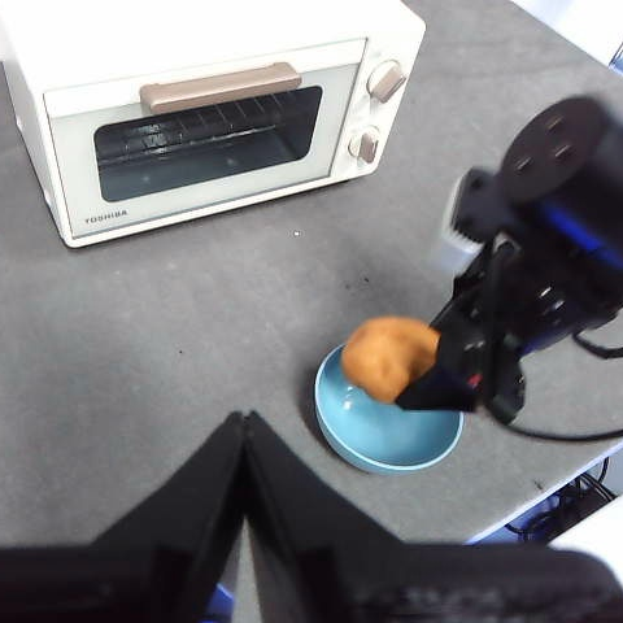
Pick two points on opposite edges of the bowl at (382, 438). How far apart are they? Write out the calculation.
Actual span ≈ 11.2 cm
Opposite edges: (315, 387), (441, 458)
Apparent span = sqrt((441 - 315)^2 + (458 - 387)^2) = 145 px
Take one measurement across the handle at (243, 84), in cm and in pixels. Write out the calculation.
Actual span ≈ 13.3 cm
Opposite edges: (142, 101), (298, 75)
Apparent span = sqrt((298 - 142)^2 + (101 - 75)^2) = 158 px
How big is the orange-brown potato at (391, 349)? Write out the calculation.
Actual span ≈ 6.4 cm
Opposite edges: (364, 390), (413, 319)
Apparent span = sqrt((413 - 364)^2 + (390 - 319)^2) = 86 px
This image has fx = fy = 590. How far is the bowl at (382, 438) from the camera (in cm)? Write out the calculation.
Depth = focal length * actual span / apparent span = 590 * 11.2 / 145 = 45.6 cm
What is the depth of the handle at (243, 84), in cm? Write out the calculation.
Depth = focal length * actual span / apparent span = 590 * 13.3 / 158 = 49.7 cm
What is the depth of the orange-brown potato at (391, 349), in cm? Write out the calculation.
Depth = focal length * actual span / apparent span = 590 * 6.4 / 86 = 43.9 cm
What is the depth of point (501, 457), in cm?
51.8
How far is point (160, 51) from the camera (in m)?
0.474
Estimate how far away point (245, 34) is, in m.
0.500
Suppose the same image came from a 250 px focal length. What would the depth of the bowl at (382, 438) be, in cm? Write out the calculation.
Depth = focal length * actual span / apparent span = 250 * 11.2 / 145 = 19.3 cm
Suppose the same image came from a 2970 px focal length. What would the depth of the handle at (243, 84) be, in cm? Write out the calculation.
Depth = focal length * actual span / apparent span = 2970 * 13.3 / 158 = 250.0 cm
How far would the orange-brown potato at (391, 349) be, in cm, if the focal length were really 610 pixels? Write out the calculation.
Depth = focal length * actual span / apparent span = 610 * 6.4 / 86 = 45.4 cm
